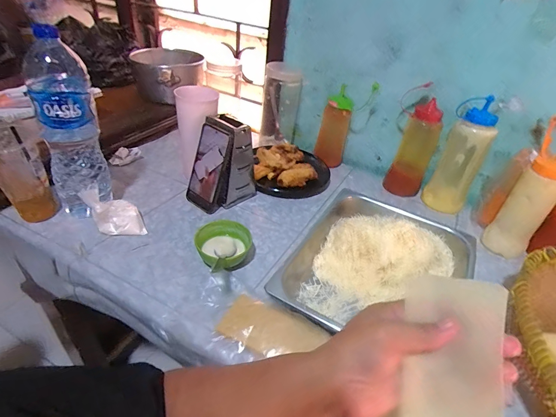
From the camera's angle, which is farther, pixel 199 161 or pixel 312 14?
pixel 312 14

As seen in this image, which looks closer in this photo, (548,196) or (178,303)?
(178,303)

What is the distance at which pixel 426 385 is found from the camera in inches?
10.09

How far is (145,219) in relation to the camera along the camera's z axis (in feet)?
2.09

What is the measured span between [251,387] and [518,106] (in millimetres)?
721

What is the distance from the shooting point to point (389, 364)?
0.24 m

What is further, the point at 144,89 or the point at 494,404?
the point at 144,89

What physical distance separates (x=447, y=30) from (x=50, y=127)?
74.6 centimetres

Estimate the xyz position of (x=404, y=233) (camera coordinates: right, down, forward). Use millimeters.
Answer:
(209, 41, 541)

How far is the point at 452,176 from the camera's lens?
71.5cm

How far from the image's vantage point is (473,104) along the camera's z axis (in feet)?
2.17

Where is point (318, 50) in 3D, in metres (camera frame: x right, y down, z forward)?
(0.102, -0.393, 0.814)

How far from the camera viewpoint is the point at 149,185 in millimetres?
719

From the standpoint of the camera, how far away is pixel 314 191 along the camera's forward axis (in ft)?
2.50

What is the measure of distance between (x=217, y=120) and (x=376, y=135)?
416 millimetres

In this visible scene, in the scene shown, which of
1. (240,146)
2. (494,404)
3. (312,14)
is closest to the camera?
(494,404)

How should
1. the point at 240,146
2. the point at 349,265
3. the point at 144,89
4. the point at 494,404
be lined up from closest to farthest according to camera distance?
1. the point at 494,404
2. the point at 349,265
3. the point at 240,146
4. the point at 144,89

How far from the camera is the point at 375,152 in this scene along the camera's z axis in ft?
2.82

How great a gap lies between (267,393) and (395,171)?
0.64 meters

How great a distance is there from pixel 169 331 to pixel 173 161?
1.542ft

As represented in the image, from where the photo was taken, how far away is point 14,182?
21.05 inches

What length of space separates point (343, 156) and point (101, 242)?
0.62 m

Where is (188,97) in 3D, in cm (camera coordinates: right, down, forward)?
(-17.9, -22.2, 65.4)
